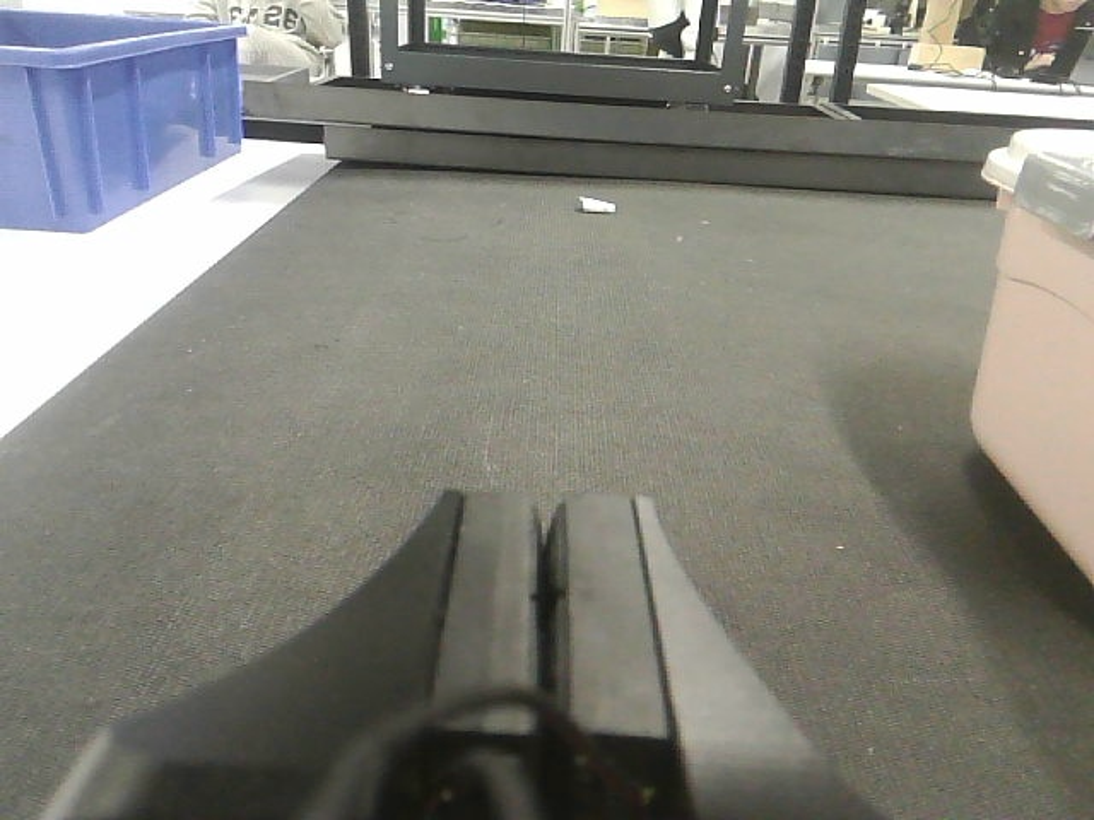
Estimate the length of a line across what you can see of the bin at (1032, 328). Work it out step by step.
Actual span ≈ 16.5 cm
Opposite edges: (1032, 132), (1032, 509)
Span in pixels = 509 - 132 = 377 px
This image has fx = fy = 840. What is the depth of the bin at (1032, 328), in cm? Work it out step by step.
Distance = focal length * actual span / span in pixels = 840 * 16.5 / 377 = 36.8 cm
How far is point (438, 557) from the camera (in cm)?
9.2
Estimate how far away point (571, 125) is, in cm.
98.2
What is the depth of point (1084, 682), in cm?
27.2
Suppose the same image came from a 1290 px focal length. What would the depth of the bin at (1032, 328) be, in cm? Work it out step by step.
Distance = focal length * actual span / span in pixels = 1290 * 16.5 / 377 = 56.5 cm
